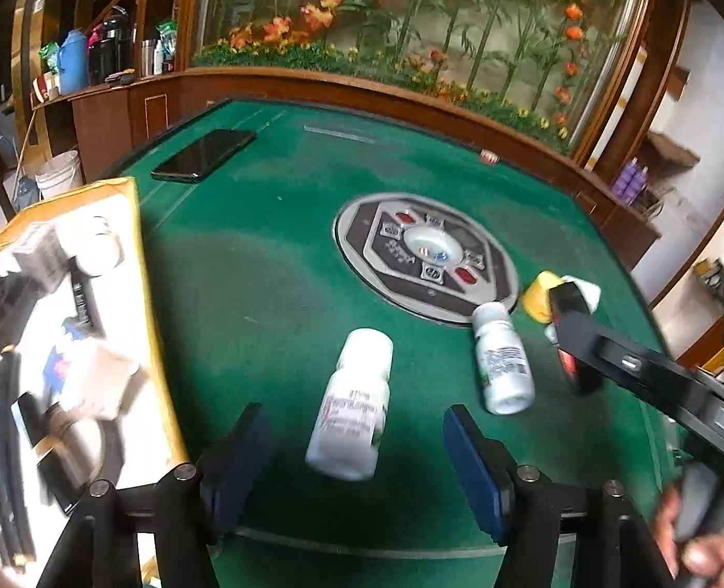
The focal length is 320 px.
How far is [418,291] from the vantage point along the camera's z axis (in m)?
0.26

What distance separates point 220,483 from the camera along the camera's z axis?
0.06 meters

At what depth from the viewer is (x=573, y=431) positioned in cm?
19.4

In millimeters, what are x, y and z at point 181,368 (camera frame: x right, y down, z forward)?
(-108, 42, 165)

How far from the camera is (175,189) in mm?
288

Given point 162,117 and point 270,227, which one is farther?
point 162,117

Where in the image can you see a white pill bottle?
[351,408]

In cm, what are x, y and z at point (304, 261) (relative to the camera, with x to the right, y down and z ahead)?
(-4.5, -2.6, 25.0)

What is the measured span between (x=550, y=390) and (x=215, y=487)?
0.25 meters

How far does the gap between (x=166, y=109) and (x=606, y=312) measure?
160.4cm

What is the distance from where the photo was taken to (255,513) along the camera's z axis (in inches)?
4.81

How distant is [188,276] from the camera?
0.21 m

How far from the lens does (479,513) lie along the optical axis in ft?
0.22

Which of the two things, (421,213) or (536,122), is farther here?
(536,122)

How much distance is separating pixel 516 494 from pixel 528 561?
0.081 feet

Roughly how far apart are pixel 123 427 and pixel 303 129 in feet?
1.59

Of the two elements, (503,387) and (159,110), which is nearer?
(503,387)

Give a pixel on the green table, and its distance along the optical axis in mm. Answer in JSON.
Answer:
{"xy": [267, 287], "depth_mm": 223}

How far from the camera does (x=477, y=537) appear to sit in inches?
5.20
